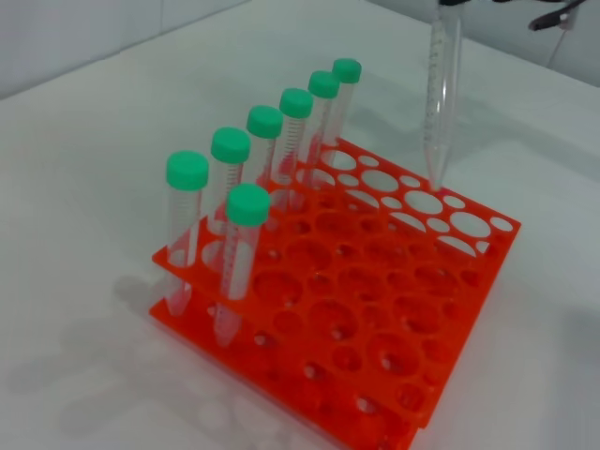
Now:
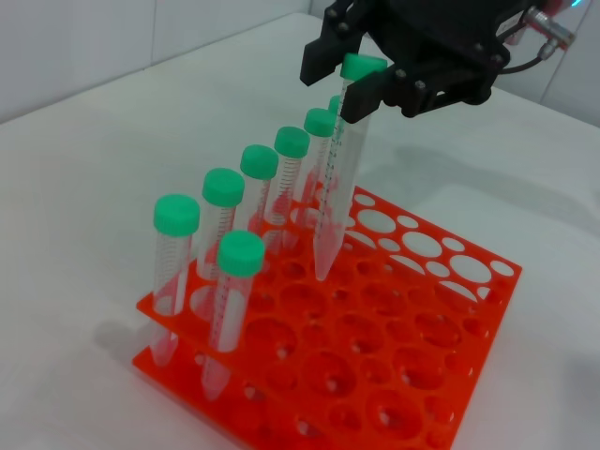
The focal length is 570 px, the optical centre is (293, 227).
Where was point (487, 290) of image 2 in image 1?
[485, 244]
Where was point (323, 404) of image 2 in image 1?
[327, 346]
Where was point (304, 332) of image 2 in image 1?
[309, 282]
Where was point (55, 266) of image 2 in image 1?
[74, 226]
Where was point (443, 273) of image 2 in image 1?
[444, 229]
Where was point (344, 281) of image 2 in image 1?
[348, 237]
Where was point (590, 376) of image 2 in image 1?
[586, 326]
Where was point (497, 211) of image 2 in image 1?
[500, 172]
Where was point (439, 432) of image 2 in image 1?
[435, 371]
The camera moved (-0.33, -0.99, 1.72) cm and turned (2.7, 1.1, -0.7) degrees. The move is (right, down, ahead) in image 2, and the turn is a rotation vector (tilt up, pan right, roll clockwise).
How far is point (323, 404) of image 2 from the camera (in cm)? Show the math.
Same point in image 1: (327, 346)
Lens distortion: small
With the camera's turn undone = (327, 346) rotated by (-2.7, -1.1, 0.7) degrees = (315, 375)
Disparity in y = 375 - 404 = -29 px
Pixels from centre = 375 - 227 = 148 px
Depth = (focal length * move down - pixels from centre * move ahead) / disparity = (570 * (-0.99) - 148 * 1.72) / (-29) = (-564.3 - 254.56) / (-29) = -818.86 / (-29) = 28.2 cm
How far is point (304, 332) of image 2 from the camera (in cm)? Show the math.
Same point in image 1: (309, 282)
Lens distortion: small
With the camera's turn undone = (309, 282) rotated by (-2.7, -1.1, 0.7) degrees = (297, 309)
Disparity in y = 309 - 332 = -23 px
Pixels from centre = 309 - 227 = 82 px
Depth = (focal length * move down - pixels from centre * move ahead) / disparity = (570 * (-0.99) - 82 * 1.72) / (-23) = (-564.3 - 141.04) / (-23) = -705.34 / (-23) = 30.7 cm
